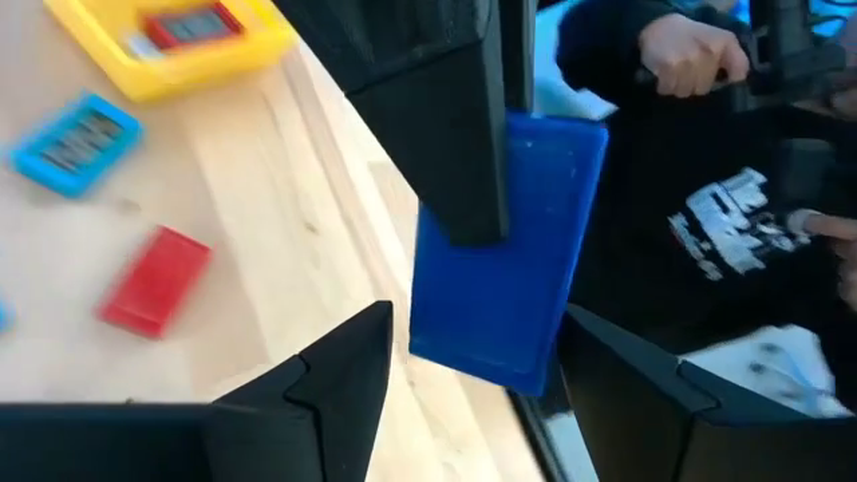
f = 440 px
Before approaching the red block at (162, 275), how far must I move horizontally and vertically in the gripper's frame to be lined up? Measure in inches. Left 7 inches; down 2 inches.
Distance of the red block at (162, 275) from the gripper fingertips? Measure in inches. About 9 inches.
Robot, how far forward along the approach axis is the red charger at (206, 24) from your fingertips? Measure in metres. About 0.26 metres.
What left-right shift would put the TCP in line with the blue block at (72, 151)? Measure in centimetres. Left 22 centimetres.
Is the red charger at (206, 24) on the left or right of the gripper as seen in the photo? Left.
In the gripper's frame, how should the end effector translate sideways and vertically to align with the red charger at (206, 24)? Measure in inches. Left 7 inches; up 4 inches.
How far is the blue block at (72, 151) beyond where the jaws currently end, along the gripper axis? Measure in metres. About 0.16 metres.
